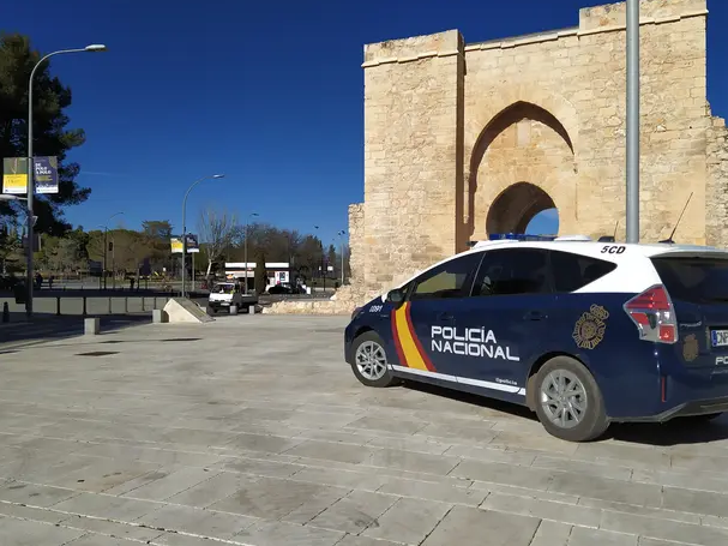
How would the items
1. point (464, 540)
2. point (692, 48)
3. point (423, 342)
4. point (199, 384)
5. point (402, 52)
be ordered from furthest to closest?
point (402, 52), point (692, 48), point (199, 384), point (423, 342), point (464, 540)

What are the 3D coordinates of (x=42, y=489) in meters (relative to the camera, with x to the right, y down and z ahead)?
(-2.21, 1.48, 4.24)

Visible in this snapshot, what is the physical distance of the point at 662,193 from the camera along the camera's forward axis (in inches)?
857

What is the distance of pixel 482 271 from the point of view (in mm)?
6308

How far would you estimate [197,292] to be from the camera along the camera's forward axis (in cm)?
5847

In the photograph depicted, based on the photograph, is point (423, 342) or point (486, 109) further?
point (486, 109)

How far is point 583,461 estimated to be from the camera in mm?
4769

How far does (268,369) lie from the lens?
32.1 feet

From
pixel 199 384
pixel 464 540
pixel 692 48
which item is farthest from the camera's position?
pixel 692 48

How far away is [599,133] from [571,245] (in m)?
19.0

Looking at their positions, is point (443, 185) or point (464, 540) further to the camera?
point (443, 185)

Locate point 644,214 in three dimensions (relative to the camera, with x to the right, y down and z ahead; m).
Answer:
(10.02, -2.10, 22.17)

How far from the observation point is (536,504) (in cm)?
387

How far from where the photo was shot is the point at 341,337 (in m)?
15.0

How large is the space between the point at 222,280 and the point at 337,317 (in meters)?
52.6

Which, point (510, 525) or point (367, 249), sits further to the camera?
point (367, 249)

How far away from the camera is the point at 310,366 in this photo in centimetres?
998

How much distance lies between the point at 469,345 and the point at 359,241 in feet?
79.4

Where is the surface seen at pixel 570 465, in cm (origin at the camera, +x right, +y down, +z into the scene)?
(156, 145, 468)

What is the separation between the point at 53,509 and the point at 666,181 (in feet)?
73.2

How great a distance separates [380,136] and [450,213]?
15.2ft

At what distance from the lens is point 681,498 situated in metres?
3.98

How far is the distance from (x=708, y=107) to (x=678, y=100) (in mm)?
1056
